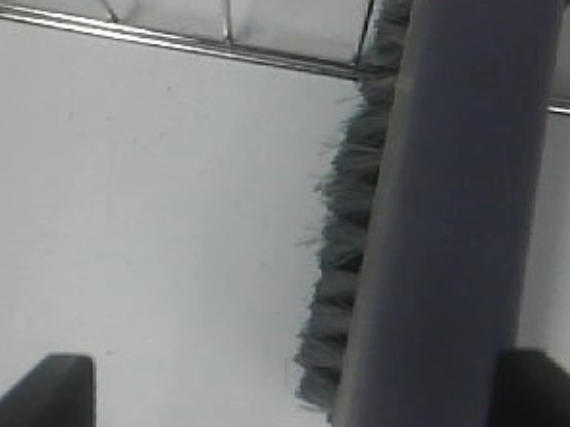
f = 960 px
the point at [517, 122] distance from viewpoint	188mm.
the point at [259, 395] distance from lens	289mm.
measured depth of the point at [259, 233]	290mm.
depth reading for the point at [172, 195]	290mm.
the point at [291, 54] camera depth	291mm.
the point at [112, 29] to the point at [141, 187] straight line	49mm.
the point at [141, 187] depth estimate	291mm.
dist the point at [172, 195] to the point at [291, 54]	56mm.
